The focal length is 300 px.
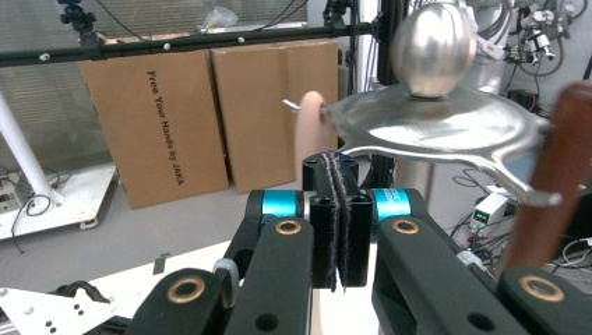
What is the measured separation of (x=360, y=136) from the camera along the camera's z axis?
0.11m

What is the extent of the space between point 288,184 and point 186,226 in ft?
2.33

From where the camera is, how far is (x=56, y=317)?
26.2cm

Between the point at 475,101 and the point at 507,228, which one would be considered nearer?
the point at 475,101

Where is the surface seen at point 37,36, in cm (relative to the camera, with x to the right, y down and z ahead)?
(-175.5, -88.1, 203.9)

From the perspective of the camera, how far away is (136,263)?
1488mm

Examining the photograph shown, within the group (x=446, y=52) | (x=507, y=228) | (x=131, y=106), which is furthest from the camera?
(x=131, y=106)

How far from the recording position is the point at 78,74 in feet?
7.12

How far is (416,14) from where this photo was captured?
124 millimetres

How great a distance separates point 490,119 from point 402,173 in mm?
45

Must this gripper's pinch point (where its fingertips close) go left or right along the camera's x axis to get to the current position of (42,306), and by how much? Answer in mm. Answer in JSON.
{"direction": "left", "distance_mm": 230}

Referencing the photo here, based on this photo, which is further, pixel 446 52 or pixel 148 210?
pixel 148 210

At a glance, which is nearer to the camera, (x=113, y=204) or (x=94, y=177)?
(x=113, y=204)

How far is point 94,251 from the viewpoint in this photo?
1.57 m

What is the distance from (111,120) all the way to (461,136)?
1.88 meters

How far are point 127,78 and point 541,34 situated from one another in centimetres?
315.4

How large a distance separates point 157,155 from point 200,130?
0.970 ft

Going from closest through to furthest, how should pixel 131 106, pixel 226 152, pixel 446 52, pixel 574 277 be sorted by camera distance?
pixel 446 52 < pixel 574 277 < pixel 131 106 < pixel 226 152

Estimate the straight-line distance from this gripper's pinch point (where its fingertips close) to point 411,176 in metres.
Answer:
0.06

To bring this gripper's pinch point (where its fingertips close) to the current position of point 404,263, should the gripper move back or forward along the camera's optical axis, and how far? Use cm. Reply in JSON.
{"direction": "back", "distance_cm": 5.2}

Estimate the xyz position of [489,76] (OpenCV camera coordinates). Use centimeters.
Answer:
(166.2, -78.4, 259.0)

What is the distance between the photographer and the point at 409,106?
132 mm

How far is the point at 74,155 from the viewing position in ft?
7.82

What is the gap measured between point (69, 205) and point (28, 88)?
0.95 m

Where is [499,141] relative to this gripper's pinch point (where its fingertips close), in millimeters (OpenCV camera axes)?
(67, -18, 0)

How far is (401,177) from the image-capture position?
6.06 inches

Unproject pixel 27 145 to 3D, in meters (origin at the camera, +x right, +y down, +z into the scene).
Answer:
(-1.538, -0.121, 1.719)
